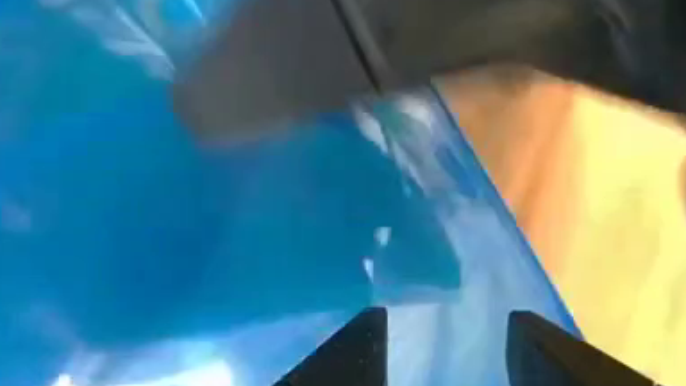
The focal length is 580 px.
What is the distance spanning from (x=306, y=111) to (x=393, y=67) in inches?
0.70

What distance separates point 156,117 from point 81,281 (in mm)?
41

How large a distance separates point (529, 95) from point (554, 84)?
14mm

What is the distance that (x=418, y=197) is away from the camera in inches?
7.03

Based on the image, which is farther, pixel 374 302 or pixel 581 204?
pixel 581 204

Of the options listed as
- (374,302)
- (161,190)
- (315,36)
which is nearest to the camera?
(315,36)

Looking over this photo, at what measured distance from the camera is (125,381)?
5.63 inches

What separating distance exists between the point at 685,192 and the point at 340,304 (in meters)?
0.191

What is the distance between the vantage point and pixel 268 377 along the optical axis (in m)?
0.158

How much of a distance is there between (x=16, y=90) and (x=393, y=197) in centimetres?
9.6

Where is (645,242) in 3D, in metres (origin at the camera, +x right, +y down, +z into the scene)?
(0.135, 0.022, 0.244)

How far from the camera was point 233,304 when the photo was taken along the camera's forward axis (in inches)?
6.04

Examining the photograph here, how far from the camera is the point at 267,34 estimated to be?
9.8 cm

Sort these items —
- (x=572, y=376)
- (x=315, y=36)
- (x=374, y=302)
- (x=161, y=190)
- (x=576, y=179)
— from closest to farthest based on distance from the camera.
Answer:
(x=572, y=376) < (x=315, y=36) < (x=161, y=190) < (x=374, y=302) < (x=576, y=179)

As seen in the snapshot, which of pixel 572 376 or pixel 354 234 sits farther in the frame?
pixel 354 234

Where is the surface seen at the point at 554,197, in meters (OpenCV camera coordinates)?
(0.079, 0.002, 0.210)

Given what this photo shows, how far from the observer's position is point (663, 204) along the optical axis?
0.251 m

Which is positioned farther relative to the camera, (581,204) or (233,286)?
(581,204)

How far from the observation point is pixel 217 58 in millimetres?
104

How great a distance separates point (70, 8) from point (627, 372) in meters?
0.126

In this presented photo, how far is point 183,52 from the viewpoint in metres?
0.140

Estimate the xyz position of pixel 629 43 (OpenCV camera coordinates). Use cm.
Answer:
(3.8, -2.0, 7.4)

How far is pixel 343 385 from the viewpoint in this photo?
0.073 m
